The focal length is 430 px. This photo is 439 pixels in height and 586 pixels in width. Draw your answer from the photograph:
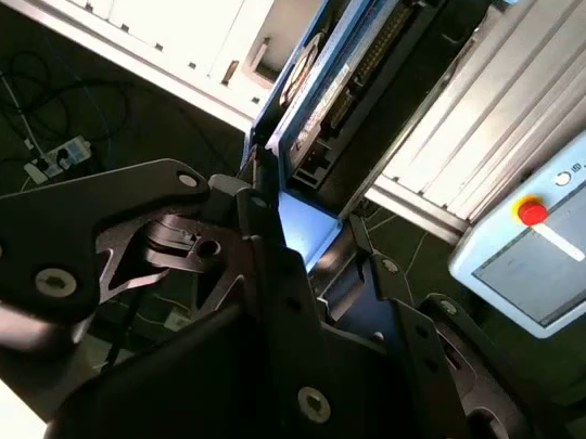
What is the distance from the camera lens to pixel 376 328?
0.103m

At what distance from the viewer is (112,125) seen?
52.78 inches

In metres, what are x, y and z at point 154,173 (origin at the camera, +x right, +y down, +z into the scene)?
(-0.033, -0.011, 0.102)

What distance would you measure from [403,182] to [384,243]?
3.570 feet

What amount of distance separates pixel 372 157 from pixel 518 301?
0.568 m

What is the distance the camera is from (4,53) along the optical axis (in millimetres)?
1231

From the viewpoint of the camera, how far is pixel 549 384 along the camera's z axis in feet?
6.345

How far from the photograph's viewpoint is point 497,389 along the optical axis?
0.100 m

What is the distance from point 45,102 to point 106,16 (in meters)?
1.043

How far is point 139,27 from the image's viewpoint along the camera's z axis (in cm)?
45.3

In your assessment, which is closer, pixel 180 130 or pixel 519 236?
pixel 519 236

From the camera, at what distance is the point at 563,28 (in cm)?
46.8

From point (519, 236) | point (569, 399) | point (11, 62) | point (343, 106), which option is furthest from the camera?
point (569, 399)

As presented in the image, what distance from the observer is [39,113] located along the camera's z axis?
1314 mm

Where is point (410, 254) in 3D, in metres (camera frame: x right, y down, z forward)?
(0.442, 0.131, 1.637)

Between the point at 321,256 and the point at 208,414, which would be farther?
the point at 321,256

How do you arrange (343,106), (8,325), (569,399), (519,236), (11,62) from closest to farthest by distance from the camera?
(8,325) < (343,106) < (519,236) < (11,62) < (569,399)

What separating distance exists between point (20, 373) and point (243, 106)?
0.466 metres

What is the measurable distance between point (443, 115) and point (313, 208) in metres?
0.429

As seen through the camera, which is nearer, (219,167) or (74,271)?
(74,271)

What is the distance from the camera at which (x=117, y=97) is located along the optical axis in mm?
1303

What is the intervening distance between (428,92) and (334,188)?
38 mm

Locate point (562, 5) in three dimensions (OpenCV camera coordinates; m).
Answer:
(0.279, -0.221, 0.458)
